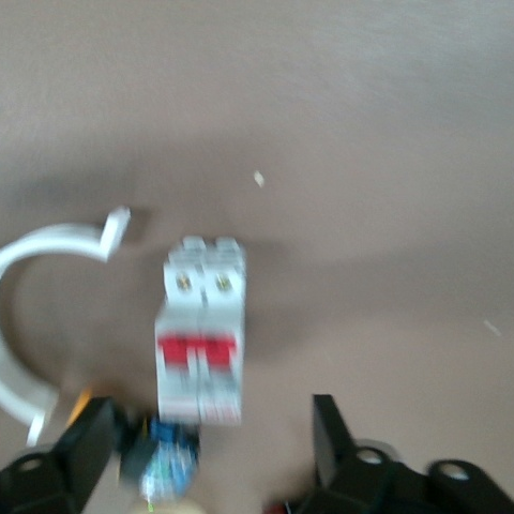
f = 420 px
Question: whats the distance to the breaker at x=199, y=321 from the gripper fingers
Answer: Something like 1.4 inches.

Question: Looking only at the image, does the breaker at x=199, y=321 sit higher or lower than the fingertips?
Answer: The breaker at x=199, y=321 is higher in the image.

